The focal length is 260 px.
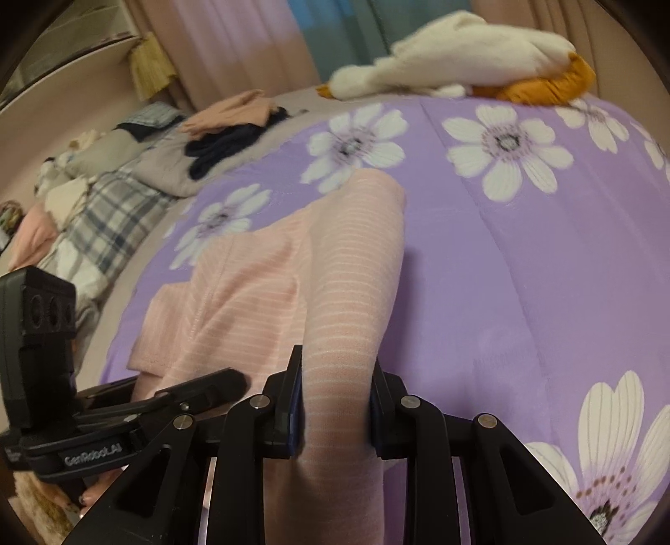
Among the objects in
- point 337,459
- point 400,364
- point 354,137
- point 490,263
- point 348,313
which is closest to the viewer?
point 337,459

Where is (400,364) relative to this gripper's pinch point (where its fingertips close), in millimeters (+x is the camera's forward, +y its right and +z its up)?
(68, 52, -25)

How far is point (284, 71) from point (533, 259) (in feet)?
4.626

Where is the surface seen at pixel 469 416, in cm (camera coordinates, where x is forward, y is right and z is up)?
(15.1, 9.8, -9.2)

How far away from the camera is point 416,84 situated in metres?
0.487

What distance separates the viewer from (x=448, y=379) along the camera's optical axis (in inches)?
6.88

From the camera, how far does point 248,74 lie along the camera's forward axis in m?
0.984

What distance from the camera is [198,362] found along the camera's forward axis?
14.5 centimetres

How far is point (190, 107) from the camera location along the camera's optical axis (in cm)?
111.8

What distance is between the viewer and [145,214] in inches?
26.05

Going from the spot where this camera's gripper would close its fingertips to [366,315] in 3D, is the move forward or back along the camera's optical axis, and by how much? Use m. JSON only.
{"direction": "back", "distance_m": 0.028}

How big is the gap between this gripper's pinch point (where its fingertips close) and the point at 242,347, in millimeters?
69

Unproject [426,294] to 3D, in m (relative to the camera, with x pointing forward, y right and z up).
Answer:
(0.230, 0.086, -0.006)

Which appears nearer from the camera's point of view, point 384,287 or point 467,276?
point 384,287

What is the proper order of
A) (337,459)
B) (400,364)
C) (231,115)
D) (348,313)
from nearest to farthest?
(337,459) < (348,313) < (400,364) < (231,115)

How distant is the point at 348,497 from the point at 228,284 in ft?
0.490

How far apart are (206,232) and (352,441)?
0.520 meters

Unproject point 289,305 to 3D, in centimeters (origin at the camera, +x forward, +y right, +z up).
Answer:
(16.7, -2.9, -1.1)

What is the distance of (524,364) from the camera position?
15.6cm

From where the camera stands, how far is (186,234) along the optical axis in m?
0.532

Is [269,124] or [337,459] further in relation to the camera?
[269,124]

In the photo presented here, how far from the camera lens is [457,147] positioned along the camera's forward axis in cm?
34.1

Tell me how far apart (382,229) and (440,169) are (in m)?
0.280

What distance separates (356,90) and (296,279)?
74.7cm

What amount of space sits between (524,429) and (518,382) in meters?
0.038

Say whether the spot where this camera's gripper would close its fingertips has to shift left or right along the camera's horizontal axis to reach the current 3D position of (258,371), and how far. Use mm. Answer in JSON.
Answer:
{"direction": "left", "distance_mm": 50}

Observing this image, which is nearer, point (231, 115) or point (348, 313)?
point (348, 313)
